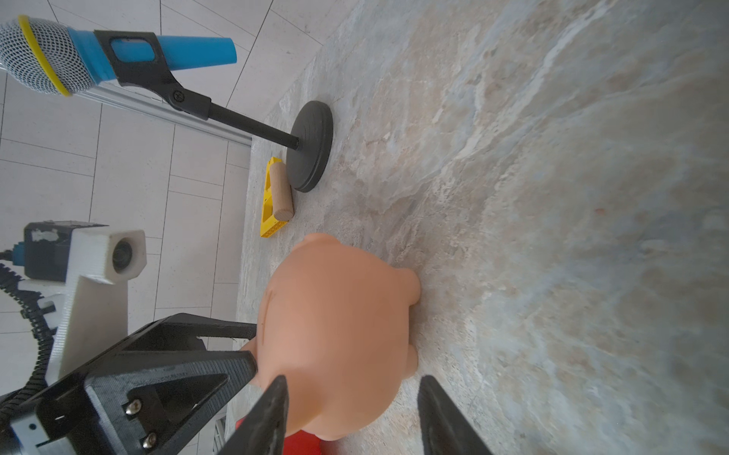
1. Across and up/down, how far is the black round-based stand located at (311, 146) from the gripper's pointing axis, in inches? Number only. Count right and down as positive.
(-2.2, -1.7)
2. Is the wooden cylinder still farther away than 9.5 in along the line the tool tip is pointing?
yes
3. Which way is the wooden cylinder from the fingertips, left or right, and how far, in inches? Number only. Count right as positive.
-4.4
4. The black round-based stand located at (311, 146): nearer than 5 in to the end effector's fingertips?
no
